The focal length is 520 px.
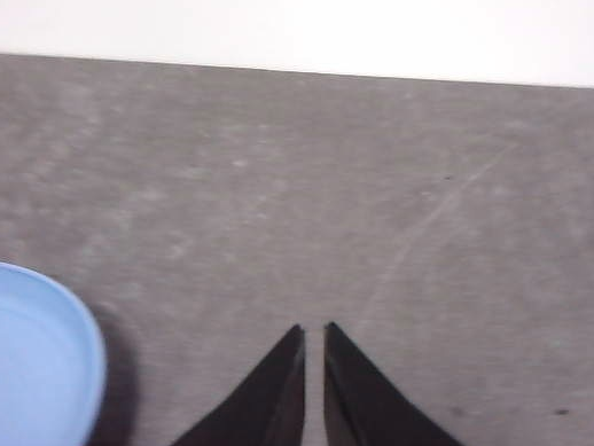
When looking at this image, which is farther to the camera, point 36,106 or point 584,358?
point 36,106

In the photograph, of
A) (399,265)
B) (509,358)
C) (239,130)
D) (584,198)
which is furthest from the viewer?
(239,130)

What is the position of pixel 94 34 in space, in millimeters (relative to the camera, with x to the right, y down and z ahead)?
(-266, -248, 689)

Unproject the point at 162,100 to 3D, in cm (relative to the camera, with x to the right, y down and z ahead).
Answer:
(-15.2, -13.9, 58.7)

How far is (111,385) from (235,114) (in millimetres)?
366

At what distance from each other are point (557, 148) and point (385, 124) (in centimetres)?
18.1

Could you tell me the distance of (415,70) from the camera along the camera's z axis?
0.703 m

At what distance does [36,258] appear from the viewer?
341mm

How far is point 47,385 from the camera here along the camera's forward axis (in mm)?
257

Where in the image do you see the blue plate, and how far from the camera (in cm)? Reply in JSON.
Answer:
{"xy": [5, 374], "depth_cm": 26.2}

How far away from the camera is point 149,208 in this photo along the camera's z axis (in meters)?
0.397

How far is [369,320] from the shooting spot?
308 millimetres

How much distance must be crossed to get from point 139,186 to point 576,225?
0.353 m

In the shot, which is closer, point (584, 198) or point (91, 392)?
point (91, 392)

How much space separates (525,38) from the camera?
673 millimetres

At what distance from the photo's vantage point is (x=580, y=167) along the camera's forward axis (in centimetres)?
50.0

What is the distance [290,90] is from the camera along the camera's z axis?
0.645 metres

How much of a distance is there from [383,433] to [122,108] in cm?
54.5
